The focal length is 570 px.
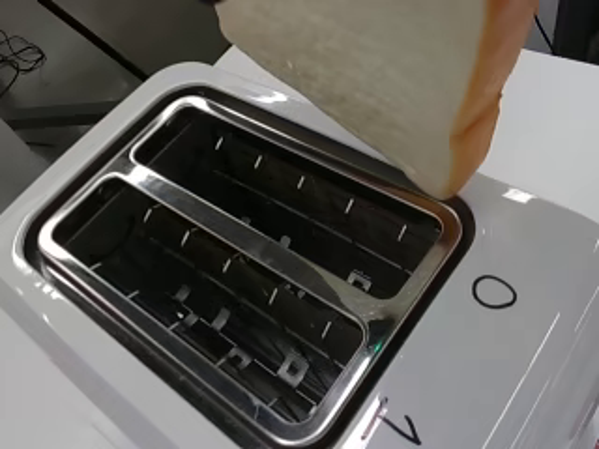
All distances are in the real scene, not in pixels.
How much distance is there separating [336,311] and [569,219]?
0.08 m

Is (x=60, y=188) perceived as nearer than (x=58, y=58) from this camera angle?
Yes

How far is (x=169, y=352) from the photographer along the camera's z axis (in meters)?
0.19

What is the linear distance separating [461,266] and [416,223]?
0.03 meters

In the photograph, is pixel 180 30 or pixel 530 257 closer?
pixel 530 257

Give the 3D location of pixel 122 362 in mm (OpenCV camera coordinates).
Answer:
(-59, 46, 189)

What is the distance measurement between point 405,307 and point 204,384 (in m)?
0.07

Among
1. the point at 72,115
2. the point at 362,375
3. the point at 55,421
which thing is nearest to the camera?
the point at 362,375

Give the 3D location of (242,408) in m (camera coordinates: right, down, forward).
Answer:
(-0.018, 0.056, 0.172)

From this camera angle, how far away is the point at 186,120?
0.25 metres

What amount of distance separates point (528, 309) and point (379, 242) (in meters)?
0.07

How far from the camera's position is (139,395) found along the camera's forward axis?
182 millimetres

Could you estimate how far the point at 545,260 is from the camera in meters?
0.18

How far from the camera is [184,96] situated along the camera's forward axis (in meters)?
0.26

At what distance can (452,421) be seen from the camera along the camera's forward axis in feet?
0.52

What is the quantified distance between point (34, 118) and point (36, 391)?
1109 mm

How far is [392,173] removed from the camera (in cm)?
20.9

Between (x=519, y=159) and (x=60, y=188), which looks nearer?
(x=60, y=188)

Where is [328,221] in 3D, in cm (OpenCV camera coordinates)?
(1.1, -0.1, 23.6)

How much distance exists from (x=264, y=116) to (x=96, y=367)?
0.388 ft

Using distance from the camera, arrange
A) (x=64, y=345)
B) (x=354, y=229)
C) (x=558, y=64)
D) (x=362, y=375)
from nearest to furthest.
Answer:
1. (x=362, y=375)
2. (x=64, y=345)
3. (x=354, y=229)
4. (x=558, y=64)

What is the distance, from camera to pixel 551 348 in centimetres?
16.7

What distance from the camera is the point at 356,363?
0.17 metres
